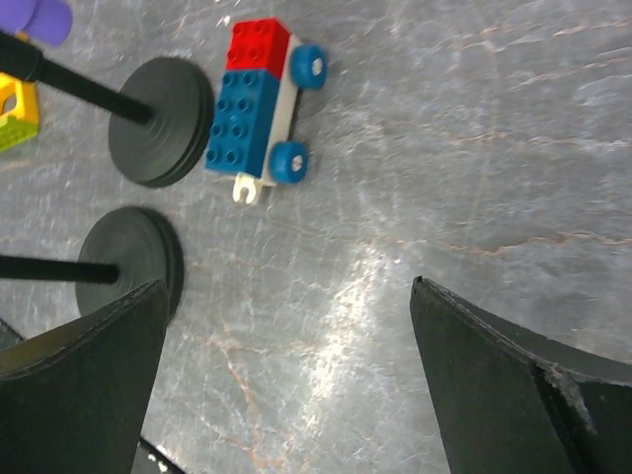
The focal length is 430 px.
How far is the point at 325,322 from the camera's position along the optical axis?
10.45 inches

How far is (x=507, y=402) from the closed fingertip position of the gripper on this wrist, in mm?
81

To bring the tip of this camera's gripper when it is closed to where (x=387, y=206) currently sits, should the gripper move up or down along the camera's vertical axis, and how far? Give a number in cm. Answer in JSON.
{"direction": "up", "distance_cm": 3.5}

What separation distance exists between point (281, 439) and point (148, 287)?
18.3cm

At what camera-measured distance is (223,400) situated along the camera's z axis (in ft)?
0.96

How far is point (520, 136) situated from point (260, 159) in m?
0.14

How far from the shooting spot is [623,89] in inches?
8.33

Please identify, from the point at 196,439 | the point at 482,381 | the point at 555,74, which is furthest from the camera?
the point at 196,439

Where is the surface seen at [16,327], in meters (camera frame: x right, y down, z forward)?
(-0.306, 0.092, 0.416)

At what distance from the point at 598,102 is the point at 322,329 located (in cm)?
18.9

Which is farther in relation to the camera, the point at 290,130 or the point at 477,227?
the point at 290,130

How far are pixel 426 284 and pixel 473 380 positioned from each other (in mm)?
41

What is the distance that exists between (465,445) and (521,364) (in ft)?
0.12

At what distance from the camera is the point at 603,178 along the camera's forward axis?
0.691ft

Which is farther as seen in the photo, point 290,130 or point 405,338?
point 290,130

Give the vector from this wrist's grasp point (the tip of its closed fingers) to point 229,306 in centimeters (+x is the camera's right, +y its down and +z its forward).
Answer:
(-5.2, 3.2, 15.0)

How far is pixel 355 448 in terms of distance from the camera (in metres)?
0.25

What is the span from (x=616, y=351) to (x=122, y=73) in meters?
0.42

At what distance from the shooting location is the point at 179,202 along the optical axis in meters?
0.33

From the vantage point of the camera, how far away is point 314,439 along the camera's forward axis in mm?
259

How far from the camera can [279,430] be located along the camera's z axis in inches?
10.64

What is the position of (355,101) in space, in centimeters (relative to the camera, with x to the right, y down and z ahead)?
(2.5, -8.7, 27.5)

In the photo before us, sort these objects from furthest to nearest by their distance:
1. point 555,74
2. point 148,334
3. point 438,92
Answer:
point 438,92
point 555,74
point 148,334

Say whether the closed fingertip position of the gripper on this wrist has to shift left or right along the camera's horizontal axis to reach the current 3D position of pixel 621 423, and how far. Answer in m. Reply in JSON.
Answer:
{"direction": "right", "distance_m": 0.049}

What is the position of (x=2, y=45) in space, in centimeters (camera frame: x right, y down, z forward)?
(-17.7, -10.8, 22.9)

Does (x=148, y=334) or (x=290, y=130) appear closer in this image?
(x=148, y=334)

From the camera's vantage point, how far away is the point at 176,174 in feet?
1.08
